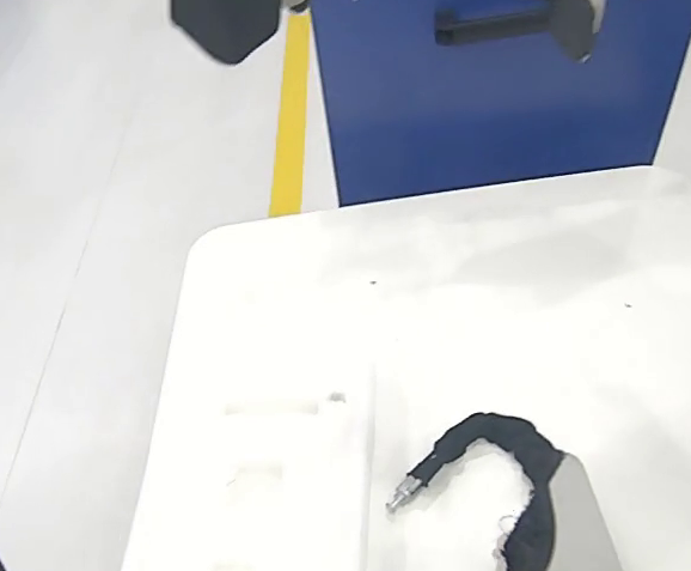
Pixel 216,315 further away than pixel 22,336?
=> Nope
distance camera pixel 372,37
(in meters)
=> Around 0.73 m
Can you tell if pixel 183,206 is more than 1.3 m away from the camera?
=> Yep
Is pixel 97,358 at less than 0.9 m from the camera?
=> Nope
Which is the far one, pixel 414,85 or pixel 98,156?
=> Pixel 98,156
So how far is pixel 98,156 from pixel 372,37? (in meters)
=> Around 1.79 m
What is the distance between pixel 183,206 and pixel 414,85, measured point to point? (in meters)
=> Around 1.29 m
